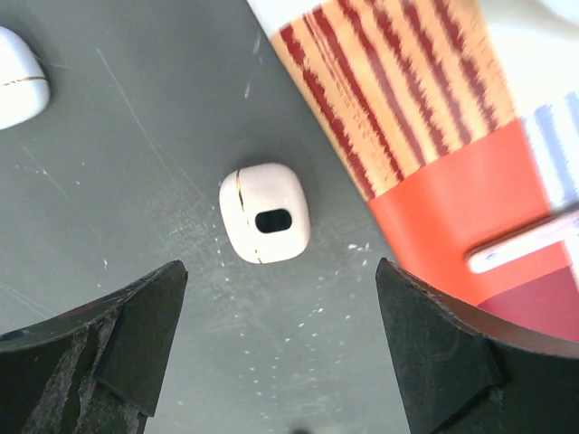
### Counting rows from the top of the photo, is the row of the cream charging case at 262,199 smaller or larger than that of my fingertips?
Smaller

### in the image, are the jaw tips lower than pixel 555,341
No

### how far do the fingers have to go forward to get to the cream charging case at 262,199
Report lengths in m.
About 0.044 m

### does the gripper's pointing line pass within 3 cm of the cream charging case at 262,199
Yes

